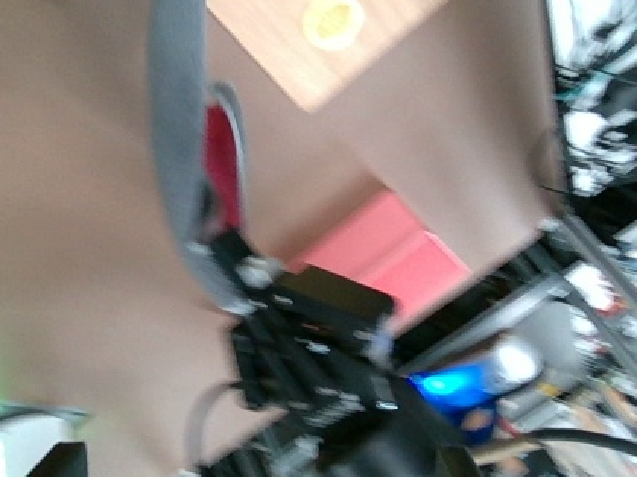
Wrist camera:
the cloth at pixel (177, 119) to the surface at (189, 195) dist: 4.3 cm
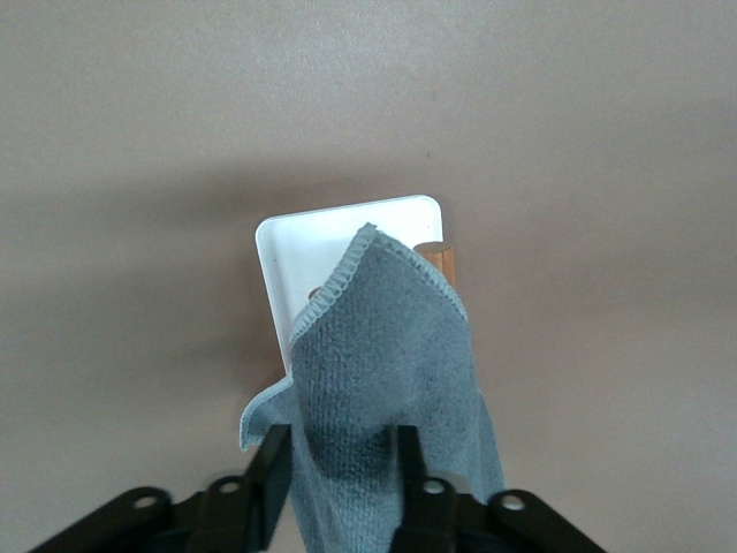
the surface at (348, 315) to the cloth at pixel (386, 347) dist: 1.7 cm
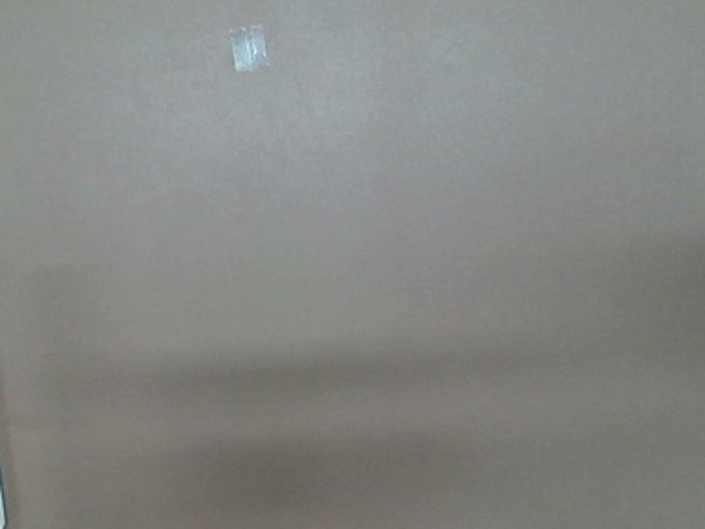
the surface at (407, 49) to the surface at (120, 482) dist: 39.7 cm
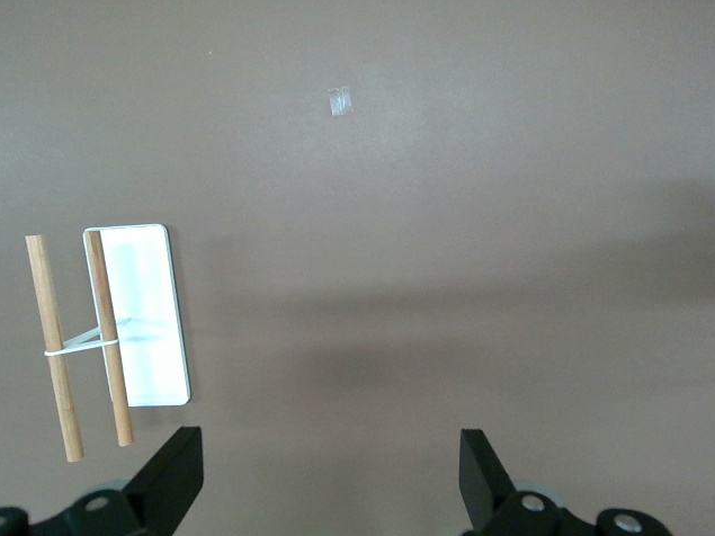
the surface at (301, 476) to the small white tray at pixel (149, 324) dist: 28.7 cm
